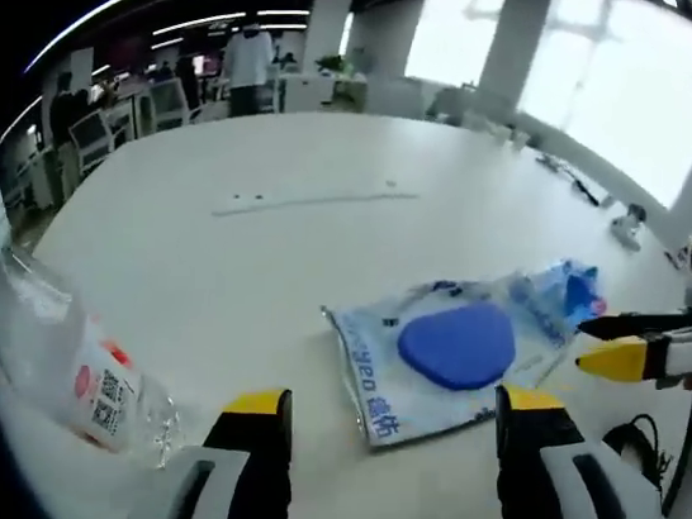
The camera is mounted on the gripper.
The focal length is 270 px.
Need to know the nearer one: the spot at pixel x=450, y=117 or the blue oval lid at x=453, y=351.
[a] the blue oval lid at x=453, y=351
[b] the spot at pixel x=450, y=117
a
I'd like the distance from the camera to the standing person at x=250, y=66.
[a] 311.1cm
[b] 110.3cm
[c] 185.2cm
c
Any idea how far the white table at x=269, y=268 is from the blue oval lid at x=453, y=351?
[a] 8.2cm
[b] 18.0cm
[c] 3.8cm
b
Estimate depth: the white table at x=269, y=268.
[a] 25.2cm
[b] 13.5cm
a
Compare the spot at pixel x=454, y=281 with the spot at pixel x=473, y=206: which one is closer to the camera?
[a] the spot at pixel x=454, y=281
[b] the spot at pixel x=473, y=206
a
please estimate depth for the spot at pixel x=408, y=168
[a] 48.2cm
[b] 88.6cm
a
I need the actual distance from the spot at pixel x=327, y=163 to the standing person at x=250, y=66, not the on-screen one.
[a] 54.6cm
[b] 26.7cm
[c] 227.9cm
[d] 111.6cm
c
